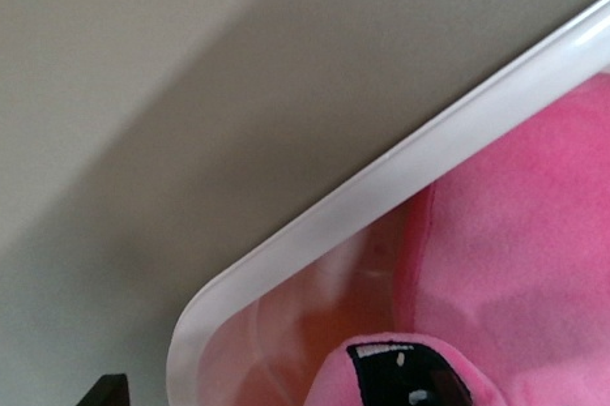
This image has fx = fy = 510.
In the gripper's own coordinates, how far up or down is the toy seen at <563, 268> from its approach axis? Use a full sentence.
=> For the arm to point straight at the toy seen at <563, 268>, its up/down shift in the tool frame is 32 mm up.
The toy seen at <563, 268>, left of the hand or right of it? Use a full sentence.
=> In the photo, the toy seen at <563, 268> is found to the right of the gripper.
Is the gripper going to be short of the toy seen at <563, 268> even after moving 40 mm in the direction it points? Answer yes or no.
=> No.
